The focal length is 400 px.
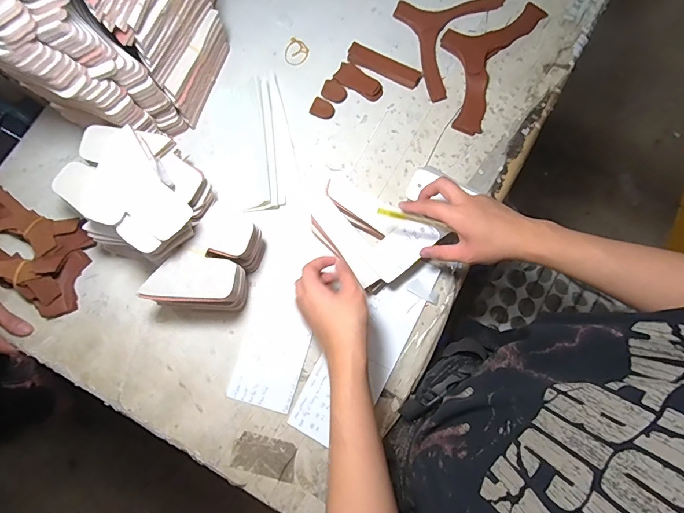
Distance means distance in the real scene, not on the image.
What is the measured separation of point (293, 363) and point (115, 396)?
251 millimetres

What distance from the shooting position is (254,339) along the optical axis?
57.6 cm

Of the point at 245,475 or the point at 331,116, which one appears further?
the point at 331,116

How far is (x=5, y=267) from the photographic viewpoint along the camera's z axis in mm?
560

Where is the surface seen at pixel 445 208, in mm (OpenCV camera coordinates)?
(131, -60, 502)

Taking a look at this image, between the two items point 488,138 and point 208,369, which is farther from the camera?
point 488,138

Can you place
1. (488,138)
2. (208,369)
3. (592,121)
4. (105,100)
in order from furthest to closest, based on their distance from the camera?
(592,121), (488,138), (208,369), (105,100)

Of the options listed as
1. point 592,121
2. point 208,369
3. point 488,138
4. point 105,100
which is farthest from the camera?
point 592,121

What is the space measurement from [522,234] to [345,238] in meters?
0.229

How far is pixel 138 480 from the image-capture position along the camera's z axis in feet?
4.582

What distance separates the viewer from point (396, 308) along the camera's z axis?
58.2cm

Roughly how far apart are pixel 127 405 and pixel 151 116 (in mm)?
414

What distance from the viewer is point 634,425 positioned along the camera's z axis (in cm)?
24.3

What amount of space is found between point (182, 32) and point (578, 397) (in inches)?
24.63

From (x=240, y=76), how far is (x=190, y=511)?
144.7 cm

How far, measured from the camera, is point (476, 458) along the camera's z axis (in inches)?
12.39

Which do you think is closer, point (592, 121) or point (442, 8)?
point (442, 8)

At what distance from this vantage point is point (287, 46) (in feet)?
2.226

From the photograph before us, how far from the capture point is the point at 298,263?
0.599m

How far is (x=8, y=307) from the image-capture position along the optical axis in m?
0.585

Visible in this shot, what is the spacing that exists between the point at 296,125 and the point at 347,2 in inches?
10.27

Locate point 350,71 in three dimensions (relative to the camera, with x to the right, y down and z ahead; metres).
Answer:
(0.015, -0.306, 0.660)

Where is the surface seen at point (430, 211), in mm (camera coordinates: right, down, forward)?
(114, -58, 514)
